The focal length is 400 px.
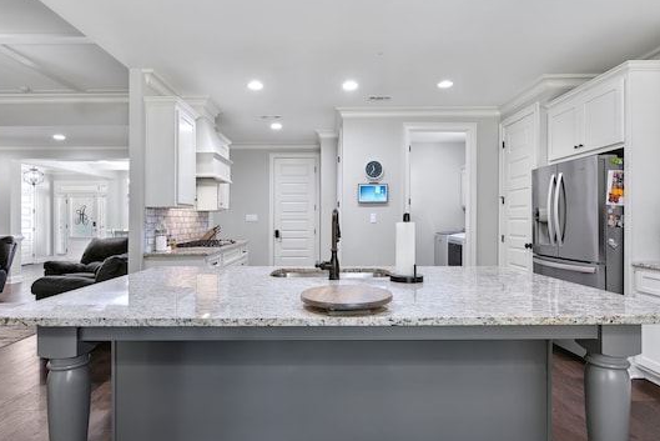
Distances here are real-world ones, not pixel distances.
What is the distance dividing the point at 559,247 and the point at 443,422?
2.17 meters

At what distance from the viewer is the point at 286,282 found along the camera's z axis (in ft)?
6.08

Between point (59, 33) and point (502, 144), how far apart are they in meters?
4.55

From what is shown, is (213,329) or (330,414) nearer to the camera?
(213,329)

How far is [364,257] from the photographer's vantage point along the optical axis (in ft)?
16.3

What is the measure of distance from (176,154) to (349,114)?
2.15 meters

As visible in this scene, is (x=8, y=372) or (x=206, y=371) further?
(x=8, y=372)

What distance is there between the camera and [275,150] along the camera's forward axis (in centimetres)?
712

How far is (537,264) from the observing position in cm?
372

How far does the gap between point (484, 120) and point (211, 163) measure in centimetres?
332

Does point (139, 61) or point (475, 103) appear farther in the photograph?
point (475, 103)

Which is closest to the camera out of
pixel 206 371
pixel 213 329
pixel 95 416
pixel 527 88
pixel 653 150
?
pixel 213 329

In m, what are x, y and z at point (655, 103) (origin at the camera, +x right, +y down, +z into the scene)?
(2.35, -0.85, 2.91)

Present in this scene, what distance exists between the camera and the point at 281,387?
1.82m

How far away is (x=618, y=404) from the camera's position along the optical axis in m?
1.29

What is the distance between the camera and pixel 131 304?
1400 mm

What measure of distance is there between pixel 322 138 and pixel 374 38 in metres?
3.34

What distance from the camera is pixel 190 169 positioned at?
4.14 metres

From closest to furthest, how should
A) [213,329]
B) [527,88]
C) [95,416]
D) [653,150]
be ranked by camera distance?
[213,329] < [95,416] < [653,150] < [527,88]

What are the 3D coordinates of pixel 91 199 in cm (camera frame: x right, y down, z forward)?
(-642, -57, 1059)

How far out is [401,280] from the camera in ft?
6.25

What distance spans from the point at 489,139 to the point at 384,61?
6.86ft

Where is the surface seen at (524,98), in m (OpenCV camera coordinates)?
(2.05, -1.29, 4.23)
